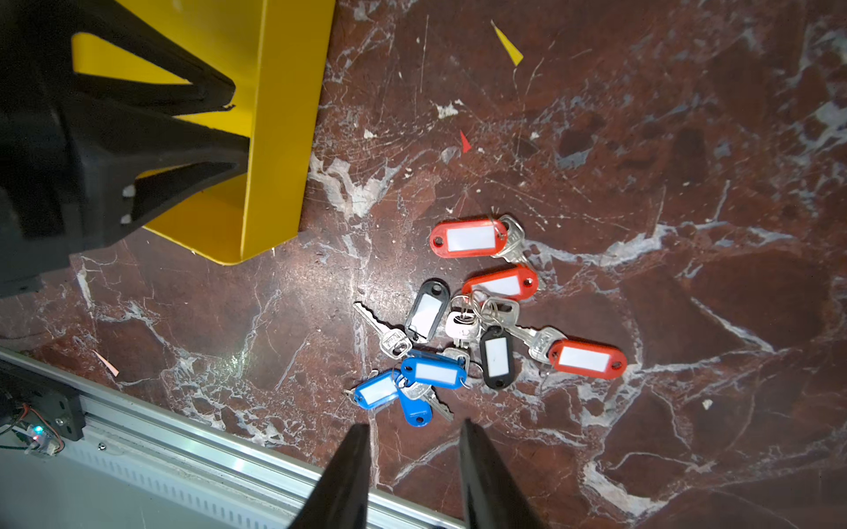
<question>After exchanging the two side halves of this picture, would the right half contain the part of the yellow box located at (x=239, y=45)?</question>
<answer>yes</answer>
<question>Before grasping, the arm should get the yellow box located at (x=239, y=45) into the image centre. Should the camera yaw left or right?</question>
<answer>left</answer>
